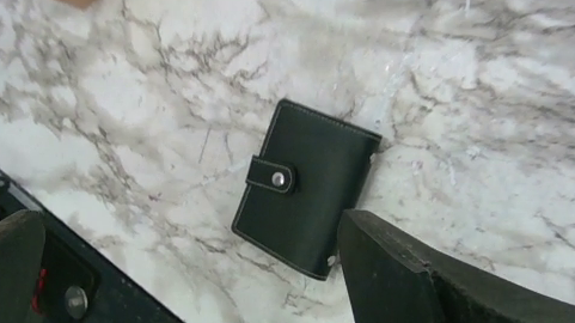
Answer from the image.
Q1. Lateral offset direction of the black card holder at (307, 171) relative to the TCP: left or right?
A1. Right.

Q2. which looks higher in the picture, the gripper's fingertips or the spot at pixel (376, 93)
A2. The spot at pixel (376, 93).

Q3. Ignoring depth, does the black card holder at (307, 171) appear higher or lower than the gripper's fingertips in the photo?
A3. Higher.

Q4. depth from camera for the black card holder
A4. About 34.9 cm.

